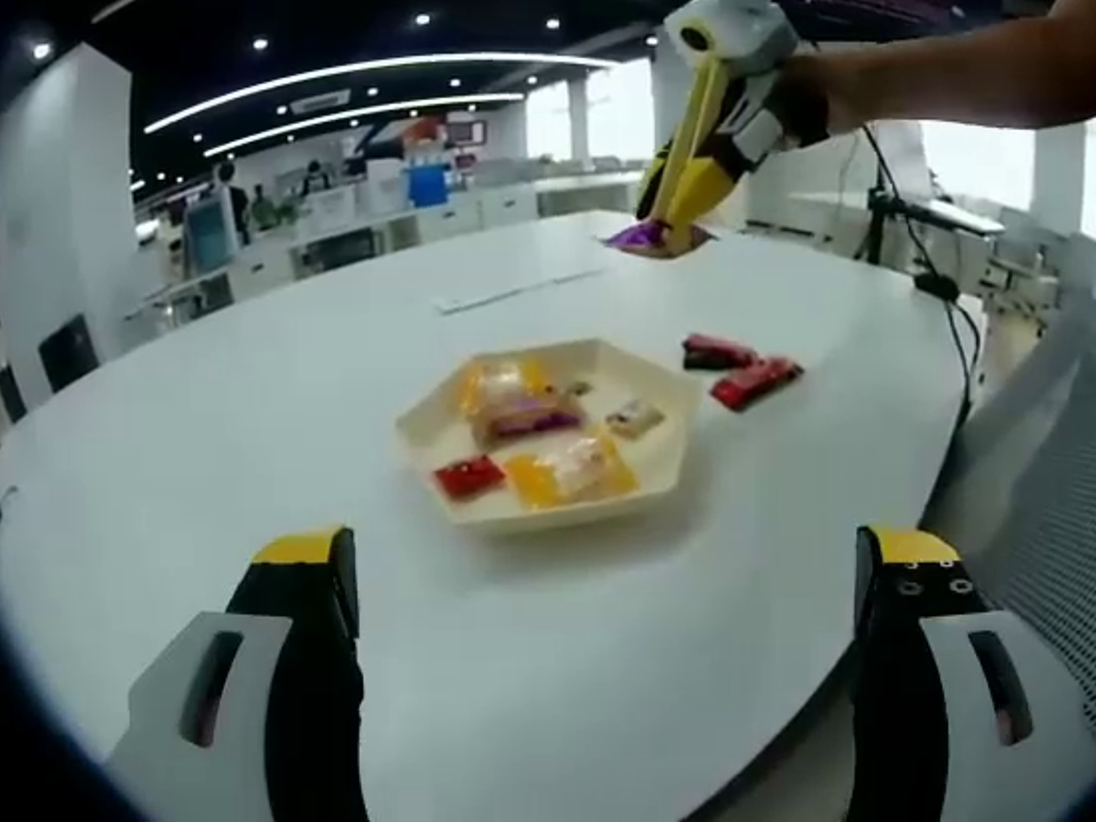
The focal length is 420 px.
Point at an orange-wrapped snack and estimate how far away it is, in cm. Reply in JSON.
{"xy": [581, 471], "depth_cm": 24.2}
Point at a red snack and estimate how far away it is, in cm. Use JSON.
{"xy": [737, 392], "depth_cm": 33.8}
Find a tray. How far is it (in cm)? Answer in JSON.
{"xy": [436, 437], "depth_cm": 29.7}
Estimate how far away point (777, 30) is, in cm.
20.3
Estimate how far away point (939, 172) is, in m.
2.799
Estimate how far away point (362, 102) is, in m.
4.865
